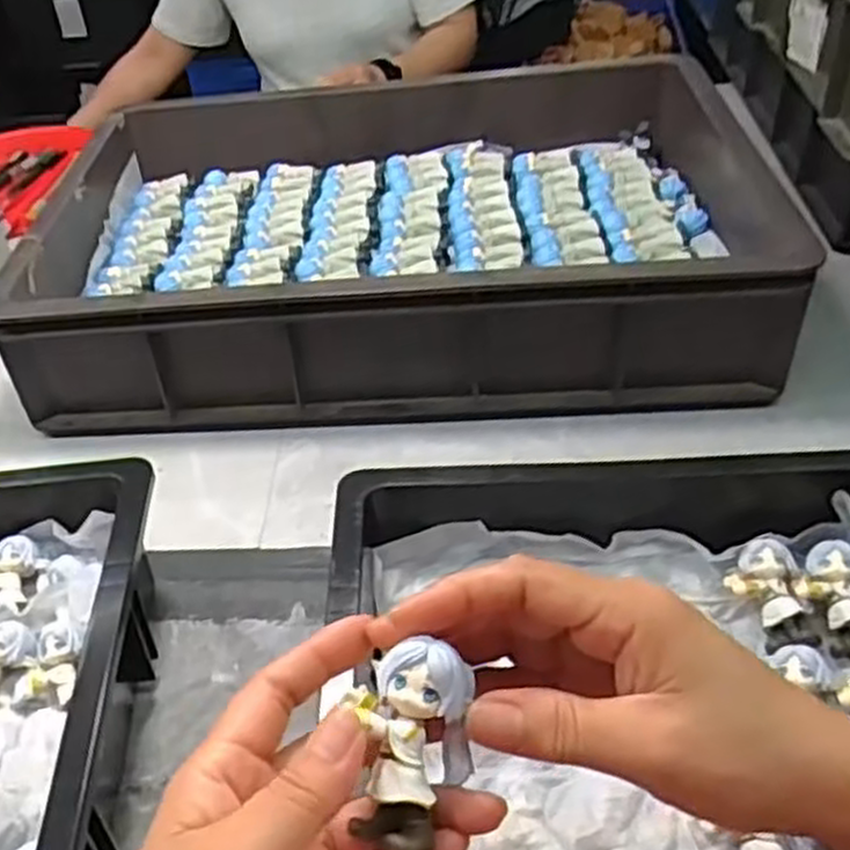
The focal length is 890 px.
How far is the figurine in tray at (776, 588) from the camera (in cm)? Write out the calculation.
Opposite edges: (749, 541), (815, 645)
Physical size ≈ 6.4 cm
Size in pixels = √((815 - 749)² + (645 - 541)²) = 123 px
Depth = focal length × physical size / size in pixels = 890 × 6.4 / 123 = 46.3 cm
